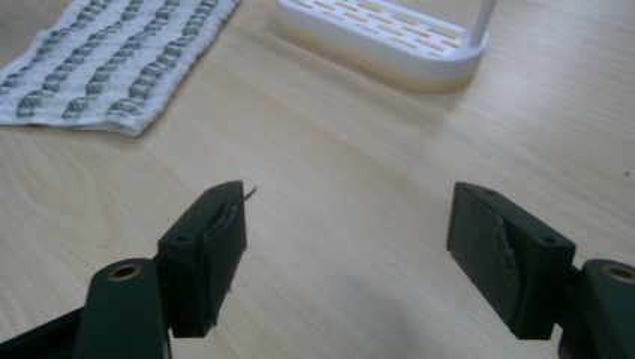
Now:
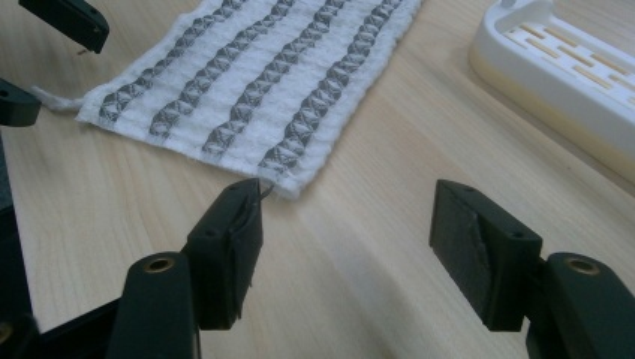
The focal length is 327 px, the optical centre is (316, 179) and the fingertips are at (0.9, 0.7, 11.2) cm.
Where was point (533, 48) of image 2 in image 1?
[318, 7]
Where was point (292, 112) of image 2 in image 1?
[134, 79]
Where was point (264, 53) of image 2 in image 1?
[113, 46]
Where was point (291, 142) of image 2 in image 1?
[135, 99]
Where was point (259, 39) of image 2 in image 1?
[109, 37]
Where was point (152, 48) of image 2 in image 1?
[14, 60]
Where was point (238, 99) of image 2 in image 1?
[91, 79]
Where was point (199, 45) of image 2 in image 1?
[57, 50]
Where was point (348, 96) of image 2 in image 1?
[181, 63]
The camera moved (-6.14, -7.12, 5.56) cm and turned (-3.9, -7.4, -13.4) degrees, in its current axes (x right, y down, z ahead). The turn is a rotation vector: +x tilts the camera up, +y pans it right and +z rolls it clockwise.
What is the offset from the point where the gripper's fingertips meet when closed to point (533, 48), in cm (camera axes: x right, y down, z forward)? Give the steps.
Match in image 1: (318, 7)
Lens distortion: small
Without the rotation = (318, 7) rotated by (3.9, 7.4, 13.4) degrees = (406, -15)
Disparity in x = 406 - 533 = -127 px
Pixels from centre = 406 - 316 = 90 px
Depth = (focal length × move right - pixels from centre × move ahead) / disparity = (327 × (-6.14) - 90 × 5.56) / (-127) = (-2007.78 - 500.4) / (-127) = -2508.18 / (-127) = 19.7 cm
Right of the camera ≈ 13.2 cm
Down from the camera ≈ -8.0 cm
Offset = (right, down, depth) - fingertips = (13.2, -8.0, 19.7) - (0.9, 0.7, 11.2) = (12.3, -8.7, 8.5) cm
Between the fingers? no
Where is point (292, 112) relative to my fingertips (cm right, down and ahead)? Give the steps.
Match in image 1: (134, 79)
Lens distortion: small
Without the rotation = (134, 79) rotated by (3.9, 7.4, 13.4) degrees = (211, 27)
Disparity in y = 27 - 112 = -85 px
Pixels from centre = 27 - 179 = -152 px
Depth = (focal length × move down - pixels from centre × move ahead) / disparity = (327 × (-7.12) - (-152) × 5.56) / (-85) = (-2328.24 - (-845.12)) / (-85) = -1483.12 / (-85) = 17.4 cm
Right of the camera = (x - centre x) × depth / focal length = (292 - 316) × 17.4 / 327 = -1.3 cm
Down from the camera = (y - centre y) × depth / focal length = (112 - 179) × 17.4 / 327 = -3.6 cm
Offset = (right, down, depth) - fingertips = (-1.3, -3.6, 17.4) - (0.9, 0.7, 11.2) = (-2.2, -4.3, 6.2) cm
Between the fingers? no
